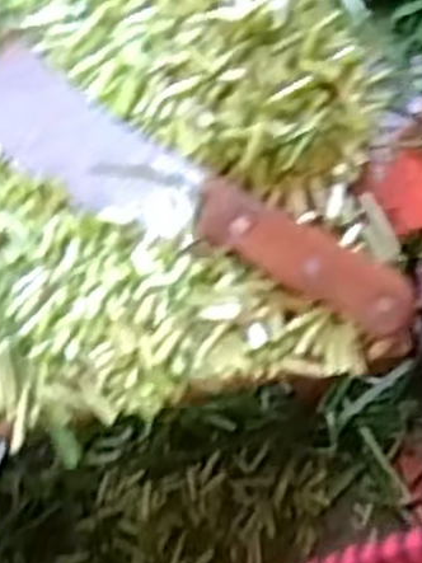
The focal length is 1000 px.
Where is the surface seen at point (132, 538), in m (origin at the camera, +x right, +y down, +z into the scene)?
(-0.059, 0.192, 0.760)

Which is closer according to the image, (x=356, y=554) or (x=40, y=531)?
(x=356, y=554)

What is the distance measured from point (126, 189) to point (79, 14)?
0.095 metres

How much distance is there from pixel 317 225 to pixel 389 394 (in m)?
0.299

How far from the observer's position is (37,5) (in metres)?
0.516

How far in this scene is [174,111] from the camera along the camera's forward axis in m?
0.508

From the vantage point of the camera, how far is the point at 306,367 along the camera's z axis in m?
0.510

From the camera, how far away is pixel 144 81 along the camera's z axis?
0.507 metres

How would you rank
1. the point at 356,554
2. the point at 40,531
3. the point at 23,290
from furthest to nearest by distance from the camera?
the point at 40,531 > the point at 23,290 > the point at 356,554

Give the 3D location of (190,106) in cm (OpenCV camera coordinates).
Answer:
(-1.1, -9.0, 50.8)

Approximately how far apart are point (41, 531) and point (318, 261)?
0.385 metres

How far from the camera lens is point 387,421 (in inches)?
30.96

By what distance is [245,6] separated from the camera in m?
0.513

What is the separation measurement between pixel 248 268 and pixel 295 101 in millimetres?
91

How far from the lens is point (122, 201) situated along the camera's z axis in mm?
511

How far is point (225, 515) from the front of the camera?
770 mm

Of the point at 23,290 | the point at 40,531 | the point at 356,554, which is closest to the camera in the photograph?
the point at 356,554

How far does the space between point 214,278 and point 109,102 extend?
10.5 centimetres

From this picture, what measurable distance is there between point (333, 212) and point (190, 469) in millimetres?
315

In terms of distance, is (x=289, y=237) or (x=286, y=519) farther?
(x=286, y=519)

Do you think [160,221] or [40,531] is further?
[40,531]

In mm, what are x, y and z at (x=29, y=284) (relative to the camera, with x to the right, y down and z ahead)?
(-92, 1, 508)

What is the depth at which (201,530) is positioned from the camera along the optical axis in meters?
0.766
